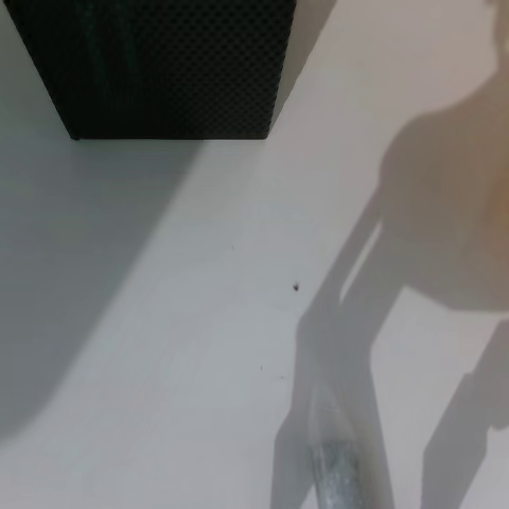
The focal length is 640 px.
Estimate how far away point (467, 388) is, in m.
0.204
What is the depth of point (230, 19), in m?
0.160
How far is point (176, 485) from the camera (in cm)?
20.0
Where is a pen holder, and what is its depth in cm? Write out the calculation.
Location: (147, 64)
Edges: (37, 69), (281, 69)
Span in the image = 281 − 37 = 244 px
Physical span ≈ 7.0 cm
Distance from the camera = focal length × physical span ÷ span in the image = 640 × 7.0 ÷ 244 = 18.4 cm
